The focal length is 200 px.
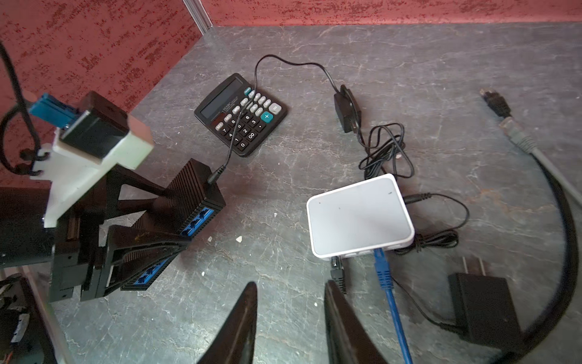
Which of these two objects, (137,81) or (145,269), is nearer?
(145,269)

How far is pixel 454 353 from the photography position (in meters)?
0.176

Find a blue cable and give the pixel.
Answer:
(386, 277)

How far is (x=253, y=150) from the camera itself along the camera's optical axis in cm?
35.3

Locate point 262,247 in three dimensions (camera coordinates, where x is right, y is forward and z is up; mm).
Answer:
(-34, 270, -88)

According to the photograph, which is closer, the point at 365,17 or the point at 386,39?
the point at 386,39

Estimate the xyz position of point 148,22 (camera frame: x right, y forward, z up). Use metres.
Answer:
(-0.401, 0.588, 0.415)

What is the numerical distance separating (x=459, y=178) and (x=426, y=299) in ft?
0.444

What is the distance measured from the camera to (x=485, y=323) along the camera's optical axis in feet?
0.528

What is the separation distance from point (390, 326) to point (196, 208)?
0.218m

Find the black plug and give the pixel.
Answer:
(336, 271)

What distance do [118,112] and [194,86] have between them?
0.420 meters

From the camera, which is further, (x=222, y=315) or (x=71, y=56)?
(x=71, y=56)

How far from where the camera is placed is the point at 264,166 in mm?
334

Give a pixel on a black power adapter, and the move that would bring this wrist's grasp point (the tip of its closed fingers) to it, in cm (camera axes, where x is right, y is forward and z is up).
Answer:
(485,308), offset (16.1, 7.0, -5.0)

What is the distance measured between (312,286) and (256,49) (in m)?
0.517

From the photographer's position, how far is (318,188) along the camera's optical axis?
0.287 m

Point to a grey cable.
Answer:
(516,135)

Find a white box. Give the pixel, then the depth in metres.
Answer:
(358, 217), 0.222 metres

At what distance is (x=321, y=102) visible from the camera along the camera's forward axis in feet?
1.196

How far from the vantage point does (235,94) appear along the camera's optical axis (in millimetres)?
402

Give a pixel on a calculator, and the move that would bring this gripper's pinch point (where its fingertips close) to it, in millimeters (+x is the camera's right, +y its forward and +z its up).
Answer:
(239, 116), offset (-86, 280, 154)

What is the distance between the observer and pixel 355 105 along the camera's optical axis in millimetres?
291
